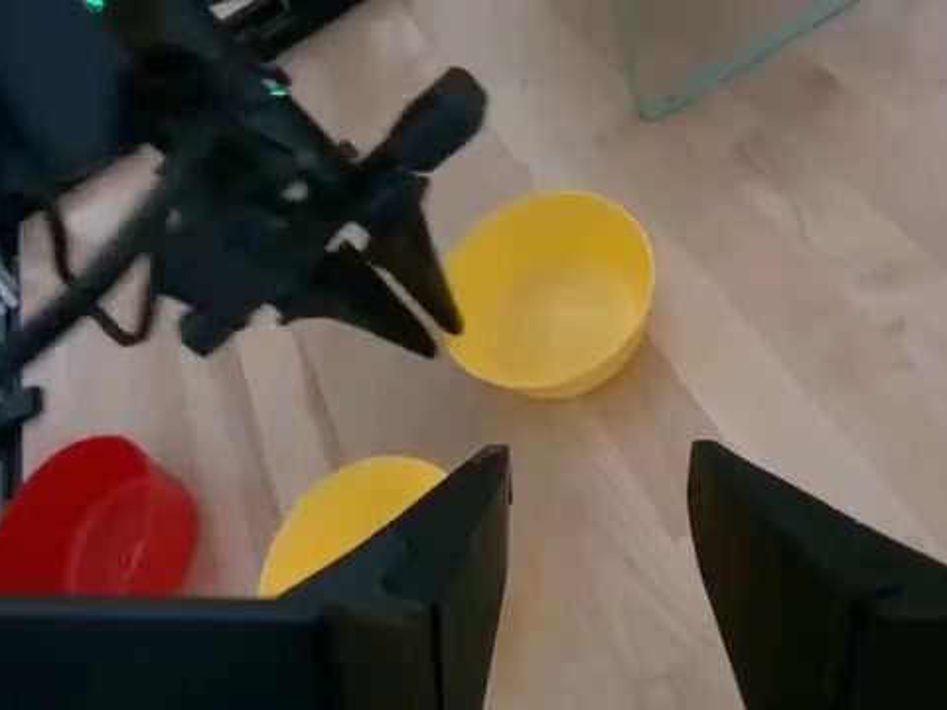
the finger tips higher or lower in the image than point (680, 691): higher
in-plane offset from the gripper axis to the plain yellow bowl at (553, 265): 0.2 cm to the right; 2.6 cm down
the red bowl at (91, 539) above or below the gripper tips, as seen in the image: below
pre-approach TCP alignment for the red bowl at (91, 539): 29.4 cm to the left; 19.6 cm down
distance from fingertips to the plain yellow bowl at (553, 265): 27.9 cm
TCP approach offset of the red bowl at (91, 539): 24.3 cm
